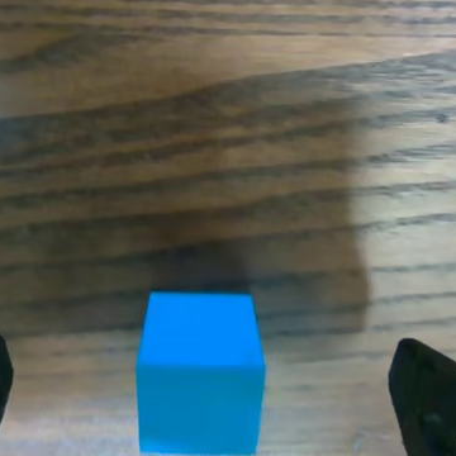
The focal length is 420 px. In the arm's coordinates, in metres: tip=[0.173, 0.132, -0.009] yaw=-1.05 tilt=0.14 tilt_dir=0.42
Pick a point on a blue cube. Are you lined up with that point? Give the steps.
Blue cube: pixel (200, 371)
Spot straight below the gripper: (199, 359)
Gap right in the picture ≈ 0.000 m
Gap up in the picture ≈ 0.009 m, ignoring height (the point only appears below the landing spot because of the viewpoint)
Picture right, in the arm's axes = (cos(yaw), sin(yaw)) = (cos(-1.05), sin(-1.05)) = (0.498, -0.867)
Picture up, in the arm's axes = (-sin(yaw), cos(yaw)) = (0.867, 0.498)
Move = gap right × picture right + gap up × picture up = 0.000 × (0.498, -0.867) + 0.009 × (0.867, 0.498) = (0.008, 0.004) m
Target = tip + move = (0.173, 0.132) + (0.008, 0.004) = (0.181, 0.136) m
Length of the move = √(0.008² + 0.004²) = 0.009 m
Lined up (within 0.02 m)? 0.009 < 0.02, so yes
